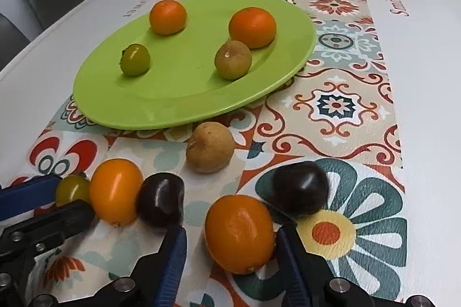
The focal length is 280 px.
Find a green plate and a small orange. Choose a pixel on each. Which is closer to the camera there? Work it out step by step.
Green plate: pixel (172, 100), depth ≈ 19.5 cm
Small orange: pixel (240, 233), depth ≈ 10.9 cm
Depths: 10.9 < 19.5
Closer to the camera: small orange
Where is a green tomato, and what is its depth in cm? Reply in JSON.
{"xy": [73, 189], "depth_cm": 14.3}
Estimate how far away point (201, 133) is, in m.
0.149
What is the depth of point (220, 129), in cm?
15.0
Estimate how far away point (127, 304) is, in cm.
6.9
